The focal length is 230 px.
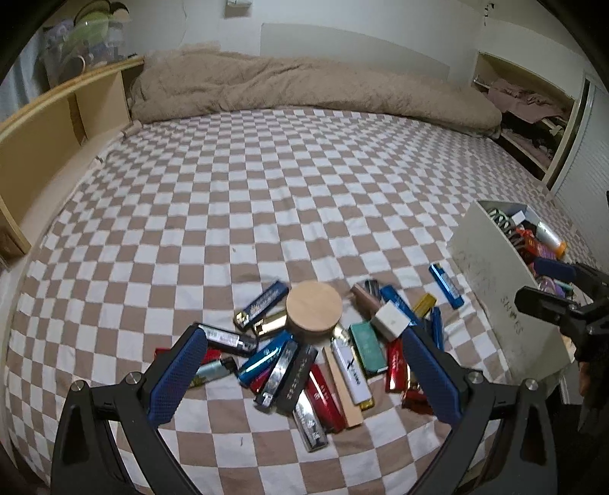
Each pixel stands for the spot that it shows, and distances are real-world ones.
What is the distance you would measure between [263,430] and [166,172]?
0.544 m

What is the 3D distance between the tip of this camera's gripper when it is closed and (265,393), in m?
0.123

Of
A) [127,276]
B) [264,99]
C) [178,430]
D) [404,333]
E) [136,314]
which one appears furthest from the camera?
[264,99]

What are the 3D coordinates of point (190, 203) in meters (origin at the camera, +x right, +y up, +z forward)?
(-0.213, 0.109, 0.400)

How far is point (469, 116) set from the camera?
81.3 centimetres

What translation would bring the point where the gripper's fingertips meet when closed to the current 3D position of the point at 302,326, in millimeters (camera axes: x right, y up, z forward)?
(1, -36, 120)

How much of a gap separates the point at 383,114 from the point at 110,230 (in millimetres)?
1081

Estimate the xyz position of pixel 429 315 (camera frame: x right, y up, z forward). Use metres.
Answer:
(0.178, -0.076, 0.287)

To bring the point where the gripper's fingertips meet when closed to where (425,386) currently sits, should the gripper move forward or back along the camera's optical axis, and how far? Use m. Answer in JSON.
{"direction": "back", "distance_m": 0.052}

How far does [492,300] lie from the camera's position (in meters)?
0.276

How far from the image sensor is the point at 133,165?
0.464 m

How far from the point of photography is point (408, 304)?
30.1 cm

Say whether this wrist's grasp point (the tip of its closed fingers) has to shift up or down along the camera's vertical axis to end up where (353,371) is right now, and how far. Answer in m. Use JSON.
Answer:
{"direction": "down", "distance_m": 0.082}

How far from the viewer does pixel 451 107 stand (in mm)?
798

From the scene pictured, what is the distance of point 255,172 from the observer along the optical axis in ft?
1.580

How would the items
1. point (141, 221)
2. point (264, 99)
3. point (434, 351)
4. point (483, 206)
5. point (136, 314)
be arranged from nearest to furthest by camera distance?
point (434, 351), point (136, 314), point (483, 206), point (141, 221), point (264, 99)

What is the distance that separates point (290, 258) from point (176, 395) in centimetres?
27.7

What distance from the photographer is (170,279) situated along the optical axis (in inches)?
11.43

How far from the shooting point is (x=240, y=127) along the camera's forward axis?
2.121ft

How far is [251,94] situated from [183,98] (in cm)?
26.5

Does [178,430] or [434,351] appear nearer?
[434,351]

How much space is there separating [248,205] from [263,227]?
0.065m

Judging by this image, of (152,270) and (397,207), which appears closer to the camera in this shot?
(152,270)

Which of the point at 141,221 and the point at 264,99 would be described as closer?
the point at 141,221

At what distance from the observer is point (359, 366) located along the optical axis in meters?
0.230

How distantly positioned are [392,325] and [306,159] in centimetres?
43.2

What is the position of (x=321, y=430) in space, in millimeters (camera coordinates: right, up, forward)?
(19, -166, 186)
